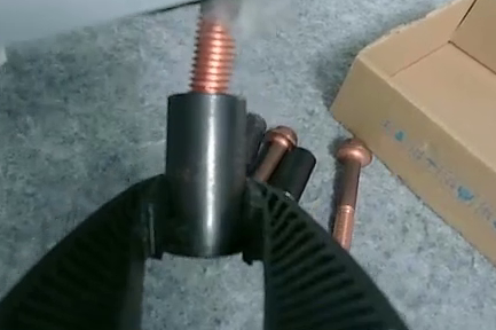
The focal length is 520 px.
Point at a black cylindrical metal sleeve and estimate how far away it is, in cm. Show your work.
Location: (206, 124)
Opposite edges: (203, 256), (206, 94)
Span in pixels = sqrt((206 - 203)**2 + (256 - 94)**2) = 162 px
Actual span ~ 3.5 cm
Distance = focal length * actual span / span in pixels = 520 * 3.5 / 162 = 11.2 cm
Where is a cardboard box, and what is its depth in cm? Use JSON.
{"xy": [469, 99], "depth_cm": 37.4}
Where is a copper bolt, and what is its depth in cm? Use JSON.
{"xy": [354, 156], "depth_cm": 30.0}
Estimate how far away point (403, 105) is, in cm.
28.1
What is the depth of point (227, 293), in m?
0.237
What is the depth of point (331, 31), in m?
0.404
